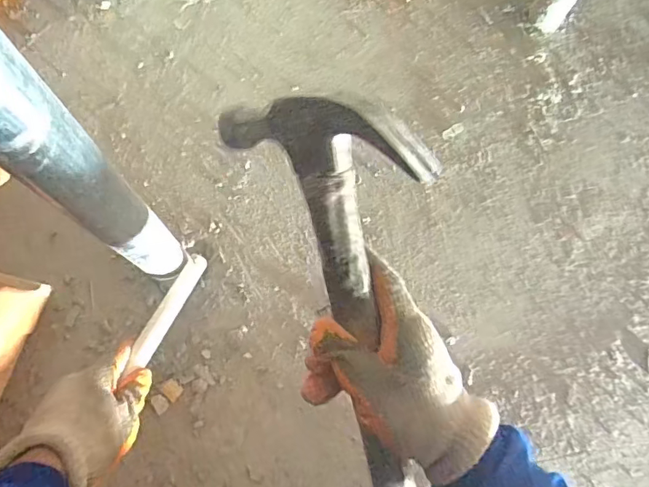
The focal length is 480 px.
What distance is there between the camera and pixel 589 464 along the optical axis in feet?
1.887

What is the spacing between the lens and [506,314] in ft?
2.010

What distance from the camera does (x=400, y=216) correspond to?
62.8 cm

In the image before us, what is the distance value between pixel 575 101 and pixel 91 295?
69.6 cm

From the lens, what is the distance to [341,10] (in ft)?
2.283

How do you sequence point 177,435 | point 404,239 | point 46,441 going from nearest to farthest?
point 46,441
point 177,435
point 404,239

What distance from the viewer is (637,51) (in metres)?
0.703

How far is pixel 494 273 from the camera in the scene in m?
0.624

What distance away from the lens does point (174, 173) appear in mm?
625

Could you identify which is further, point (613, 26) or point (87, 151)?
point (613, 26)

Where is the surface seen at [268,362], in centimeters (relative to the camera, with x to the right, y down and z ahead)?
(-6.6, 13.9, 58.0)

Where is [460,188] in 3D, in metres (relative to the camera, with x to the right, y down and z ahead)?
(0.179, -0.074, 0.642)

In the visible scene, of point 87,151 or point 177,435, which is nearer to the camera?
point 87,151

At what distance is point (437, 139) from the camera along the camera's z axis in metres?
0.655

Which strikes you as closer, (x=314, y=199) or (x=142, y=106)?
(x=314, y=199)

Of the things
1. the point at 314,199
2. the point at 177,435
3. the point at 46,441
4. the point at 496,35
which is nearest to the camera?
the point at 314,199

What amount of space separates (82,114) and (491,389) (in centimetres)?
62.1

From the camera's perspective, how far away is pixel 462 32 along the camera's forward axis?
2.288 ft

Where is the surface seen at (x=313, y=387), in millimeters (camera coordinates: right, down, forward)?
(-8, 100, 347)

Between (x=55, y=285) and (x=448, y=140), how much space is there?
1.749 ft

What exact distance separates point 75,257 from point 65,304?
6.0 centimetres

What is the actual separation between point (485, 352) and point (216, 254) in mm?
348

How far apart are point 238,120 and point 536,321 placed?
48.0 cm
